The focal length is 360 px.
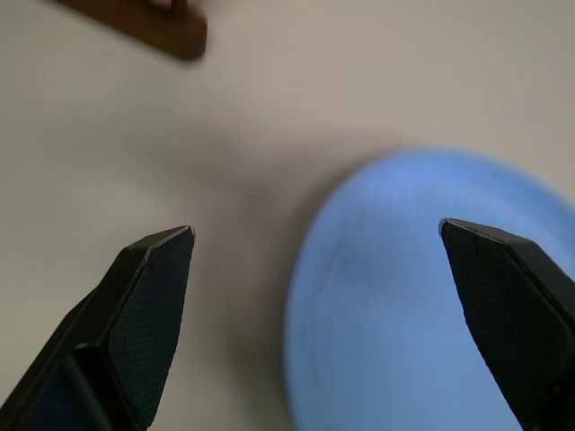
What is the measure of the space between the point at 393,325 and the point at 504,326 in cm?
8.8

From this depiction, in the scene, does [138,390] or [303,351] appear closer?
[138,390]

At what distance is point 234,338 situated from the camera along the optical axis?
13.8 centimetres

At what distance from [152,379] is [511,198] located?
0.214 m

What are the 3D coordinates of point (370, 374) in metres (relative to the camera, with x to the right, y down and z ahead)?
(0.036, 0.066, 0.145)

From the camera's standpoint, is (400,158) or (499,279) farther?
(400,158)

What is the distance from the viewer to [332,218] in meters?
0.161

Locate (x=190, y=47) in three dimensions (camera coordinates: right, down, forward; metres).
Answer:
(-0.050, -0.091, 0.190)

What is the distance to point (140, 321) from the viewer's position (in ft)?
0.219

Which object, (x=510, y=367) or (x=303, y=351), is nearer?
(x=510, y=367)

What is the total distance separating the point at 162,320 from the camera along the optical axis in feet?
0.248

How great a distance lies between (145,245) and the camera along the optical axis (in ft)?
0.256

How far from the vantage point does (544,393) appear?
62 mm

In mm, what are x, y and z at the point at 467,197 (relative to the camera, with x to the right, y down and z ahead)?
(107, -10, 203)

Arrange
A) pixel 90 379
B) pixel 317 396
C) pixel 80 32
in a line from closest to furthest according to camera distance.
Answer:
pixel 90 379 < pixel 317 396 < pixel 80 32

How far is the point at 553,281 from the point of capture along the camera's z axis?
6.5cm

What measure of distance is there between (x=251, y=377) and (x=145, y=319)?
7.9 centimetres

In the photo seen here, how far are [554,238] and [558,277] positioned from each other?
0.566ft

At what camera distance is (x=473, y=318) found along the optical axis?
8.5cm

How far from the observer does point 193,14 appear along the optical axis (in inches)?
7.51

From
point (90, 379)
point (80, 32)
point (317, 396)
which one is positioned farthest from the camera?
point (80, 32)

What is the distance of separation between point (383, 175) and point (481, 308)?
0.358 ft

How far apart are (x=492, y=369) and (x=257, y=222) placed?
0.367ft
